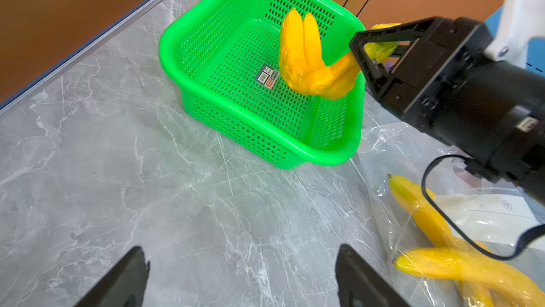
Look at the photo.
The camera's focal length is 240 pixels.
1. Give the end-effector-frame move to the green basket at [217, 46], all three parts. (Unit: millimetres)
left: 44 millimeters / up: 3 millimeters / forward: 373 millimeters
